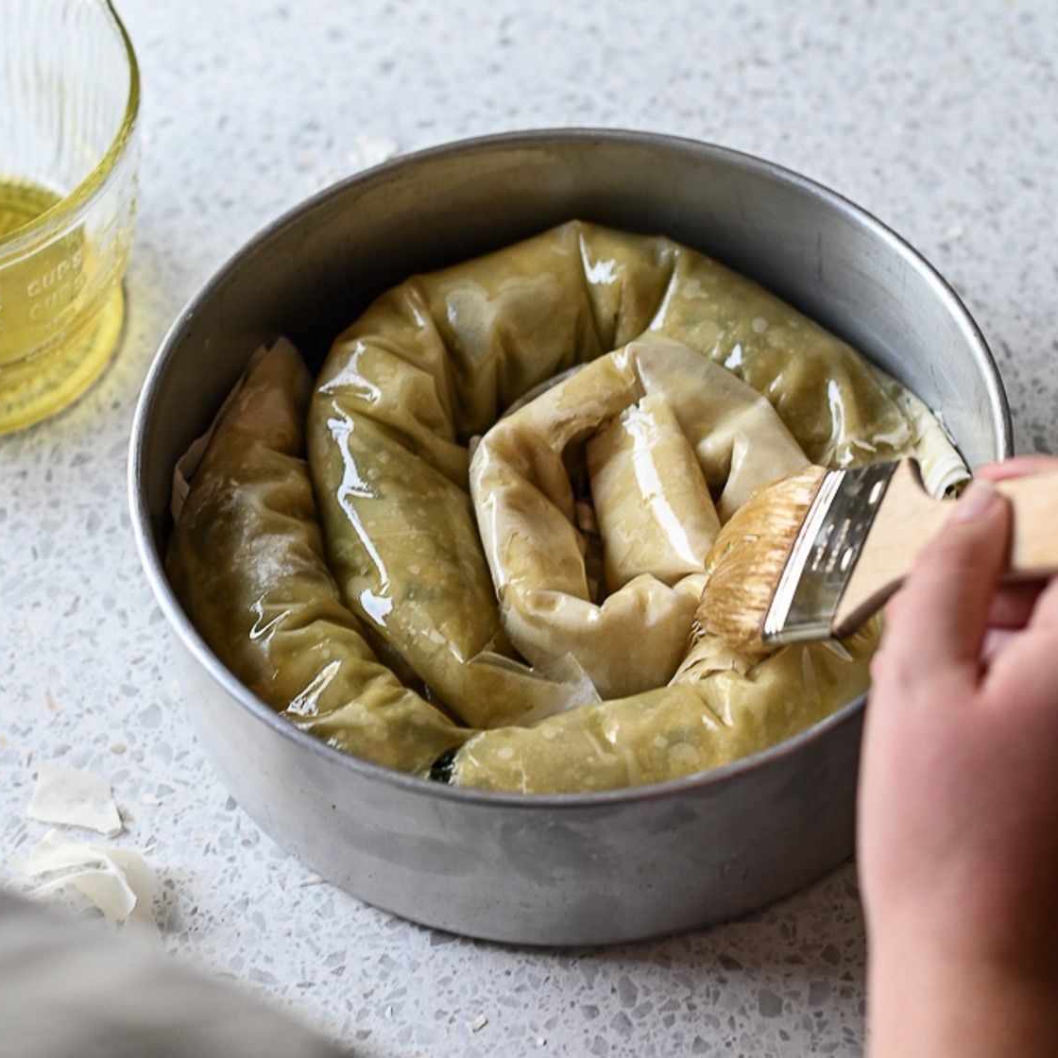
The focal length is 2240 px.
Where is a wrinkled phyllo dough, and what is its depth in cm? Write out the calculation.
Location: (531, 514)
Opposite edges: (190, 609), (919, 407)
Size in pixels = sqrt((919 - 190)**2 + (609 - 407)**2) = 756 px
True size ~ 20.5 cm
Depth = focal length * true size / size in pixels = 2240 * 20.5 / 756 = 60.7 cm
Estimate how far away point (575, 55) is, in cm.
78.2
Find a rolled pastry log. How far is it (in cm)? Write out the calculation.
Location: (286, 582)
Opposite edges: (218, 418), (366, 758)
Size in pixels = sqrt((366 - 218)**2 + (758 - 418)**2) = 371 px
True size ~ 9.6 cm
Depth = focal length * true size / size in pixels = 2240 * 9.6 / 371 = 58.0 cm
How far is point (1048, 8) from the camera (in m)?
0.80
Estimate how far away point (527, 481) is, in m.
0.62
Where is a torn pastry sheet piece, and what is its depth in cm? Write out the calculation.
Location: (94, 876)
Opposite edges: (13, 856), (151, 897)
Size in pixels = sqrt((151 - 13)**2 + (897 - 856)**2) = 144 px
True size ~ 3.6 cm
Depth = focal length * true size / size in pixels = 2240 * 3.6 / 144 = 56.0 cm
